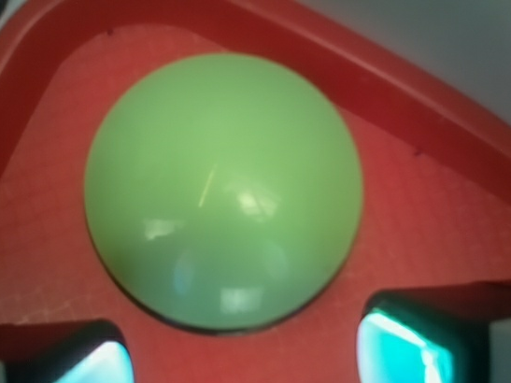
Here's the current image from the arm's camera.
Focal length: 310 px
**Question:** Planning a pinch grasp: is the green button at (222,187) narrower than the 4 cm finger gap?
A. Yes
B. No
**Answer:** B.

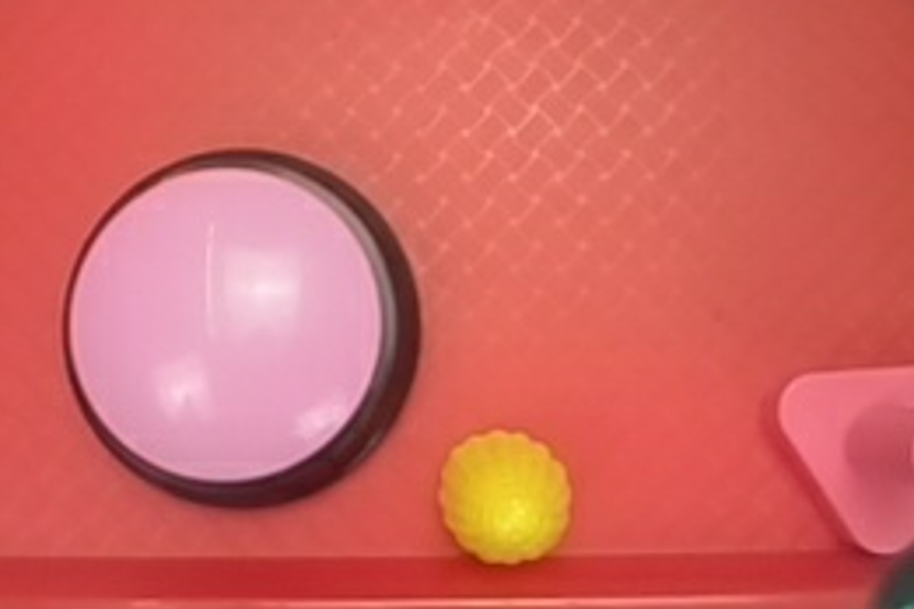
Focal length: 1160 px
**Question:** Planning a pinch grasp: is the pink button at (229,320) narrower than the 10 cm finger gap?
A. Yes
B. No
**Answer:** A.

